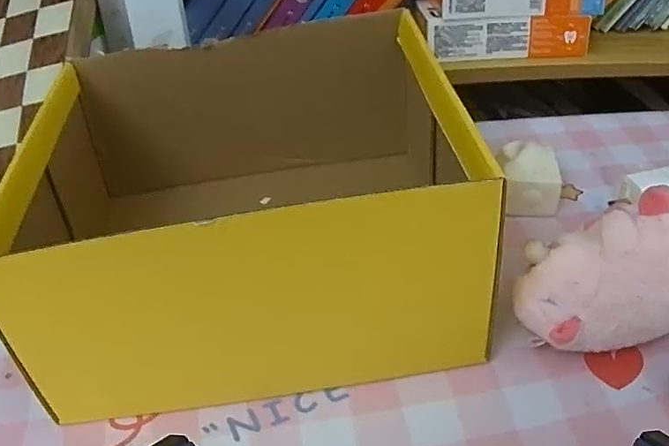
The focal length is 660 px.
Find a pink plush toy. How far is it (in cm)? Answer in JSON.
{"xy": [623, 282], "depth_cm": 31.5}
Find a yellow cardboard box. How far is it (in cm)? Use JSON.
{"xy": [270, 215], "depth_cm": 25.8}
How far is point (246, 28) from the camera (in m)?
0.527
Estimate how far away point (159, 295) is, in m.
0.271
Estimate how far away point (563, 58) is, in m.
0.540
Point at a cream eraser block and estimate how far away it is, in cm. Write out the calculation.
Location: (529, 162)
Edges: (525, 141), (536, 216)
Size in pixels = √((536 - 525)² + (216 - 141)²) = 76 px
Actual size ≈ 5.3 cm
Depth = focal length · actual size / size in pixels = 660 · 5.3 / 76 = 46.0 cm
